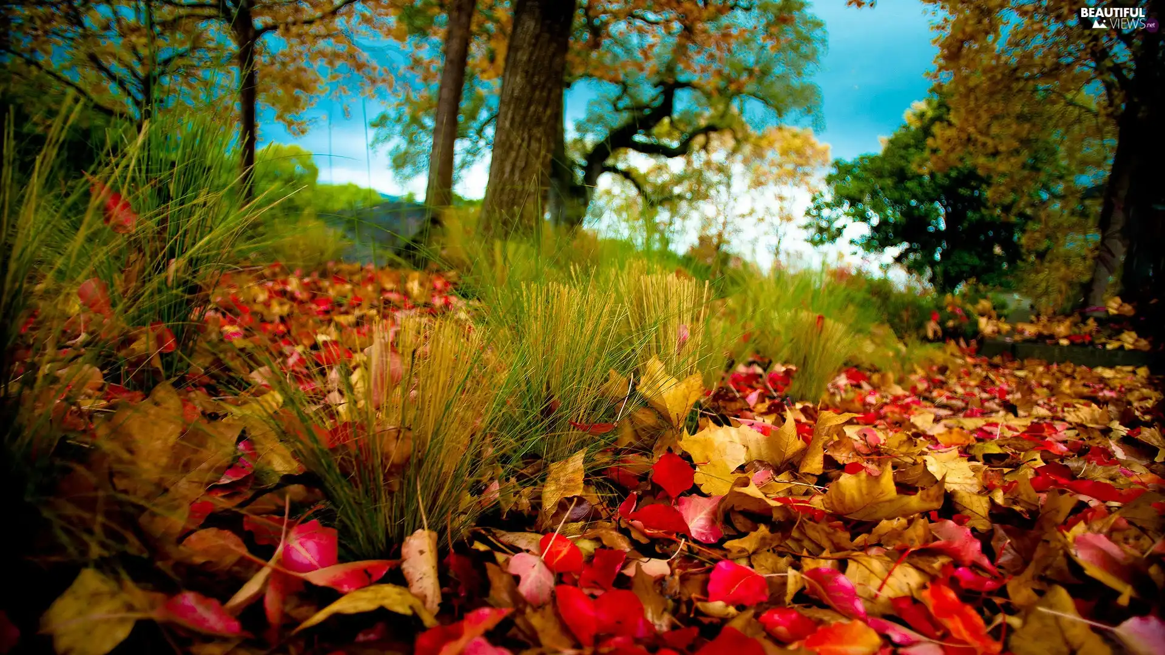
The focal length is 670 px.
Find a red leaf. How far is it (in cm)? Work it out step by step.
Pixel: (349, 575)
Endpoints: (303, 578), (396, 563)
Size in the image = √((396 − 303)² + (578 − 563)²) = 94 px
True size ≈ 7.8 cm
Distance = focal length × true size / size in the image = 670 × 7.8 / 94 = 55.6 cm
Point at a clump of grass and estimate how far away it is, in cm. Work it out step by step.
Pixel: (398, 432)
Endpoints: (345, 547), (454, 318)
Size in the image = √((454 − 345)² + (547 − 318)²) = 254 px
True size ≈ 23.9 cm
Distance = focal length × true size / size in the image = 670 × 23.9 / 254 = 63.0 cm
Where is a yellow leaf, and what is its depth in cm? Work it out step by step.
Pixel: (372, 603)
Endpoints: (295, 629), (421, 601)
Size in the image = √((421 − 295)² + (629 − 601)²) = 129 px
True size ≈ 10.0 cm
Distance = focal length × true size / size in the image = 670 × 10.0 / 129 = 51.9 cm
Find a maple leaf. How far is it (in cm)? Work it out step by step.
Pixel: (878, 497)
Endpoints: (825, 494), (943, 499)
Size in the image = √((943 − 825)² + (499 − 494)²) = 118 px
True size ≈ 12.1 cm
Distance = focal length × true size / size in the image = 670 × 12.1 / 118 = 68.7 cm
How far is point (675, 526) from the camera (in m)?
0.684
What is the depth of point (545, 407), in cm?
82.1
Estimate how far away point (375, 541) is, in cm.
61.1
